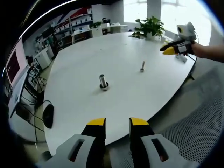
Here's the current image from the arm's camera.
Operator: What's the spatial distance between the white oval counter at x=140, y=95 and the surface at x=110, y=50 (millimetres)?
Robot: ~434 mm
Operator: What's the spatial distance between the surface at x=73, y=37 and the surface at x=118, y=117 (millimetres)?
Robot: ~3263 mm
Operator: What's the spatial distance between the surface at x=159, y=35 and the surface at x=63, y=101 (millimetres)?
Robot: ~1182 mm
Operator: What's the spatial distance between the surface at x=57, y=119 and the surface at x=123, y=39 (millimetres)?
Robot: ~937 mm
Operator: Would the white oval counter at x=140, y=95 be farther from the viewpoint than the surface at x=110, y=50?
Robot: Nope
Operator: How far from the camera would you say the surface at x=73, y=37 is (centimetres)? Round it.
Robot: ~211 cm
